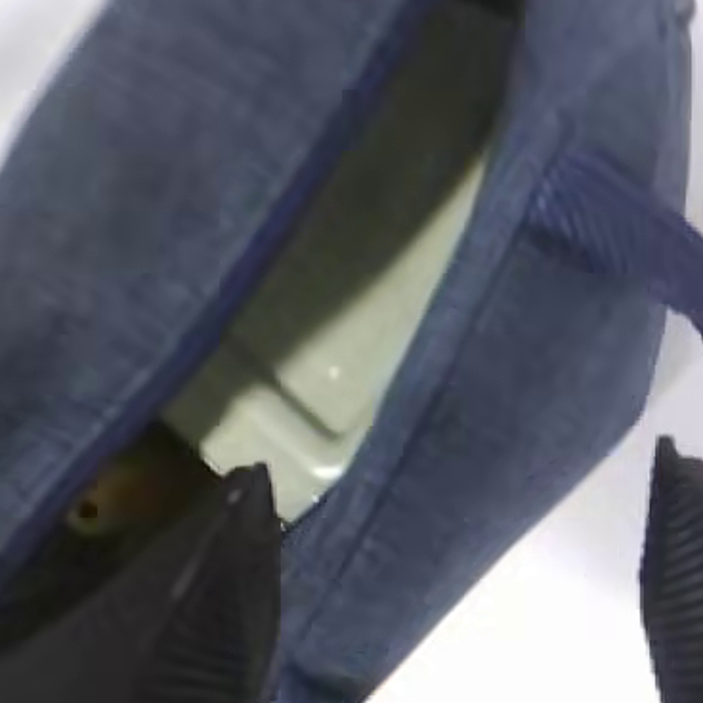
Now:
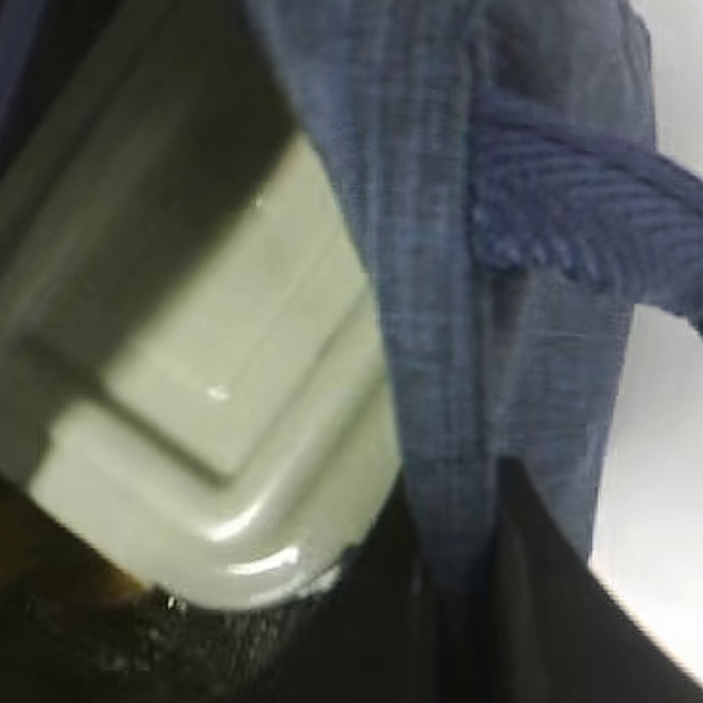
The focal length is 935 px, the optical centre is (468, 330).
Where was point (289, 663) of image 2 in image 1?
on the gripper
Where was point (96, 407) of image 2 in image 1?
[270, 392]
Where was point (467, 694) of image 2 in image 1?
on the gripper
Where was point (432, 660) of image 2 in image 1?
on the gripper
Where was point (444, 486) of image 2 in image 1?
moved
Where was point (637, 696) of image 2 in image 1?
on the gripper
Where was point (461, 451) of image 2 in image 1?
moved
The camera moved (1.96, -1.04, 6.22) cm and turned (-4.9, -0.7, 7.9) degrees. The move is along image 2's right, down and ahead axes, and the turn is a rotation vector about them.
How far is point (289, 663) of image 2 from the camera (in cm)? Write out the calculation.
Same point in image 1: it moves with the camera, so can't triangulate
Estimated depth ≈ 7.5 cm
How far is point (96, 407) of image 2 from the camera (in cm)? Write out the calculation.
Same point in image 1: (270, 392)
Lens distortion: small
Corrected for the turn = (270, 392) rotated by (4.9, 0.7, -7.9) degrees = (287, 338)
Shift in x = 287 - 96 = 191 px
Pixels from centre = 287 - 468 = -181 px
Depth = (focal length · move right - pixels from centre · move ahead) / shift = (935 · 1.96 - (-181) · 6.22) / 191 = (1832.6 - (-1125.82)) / 191 = 2958.42 / 191 = 15.5 cm
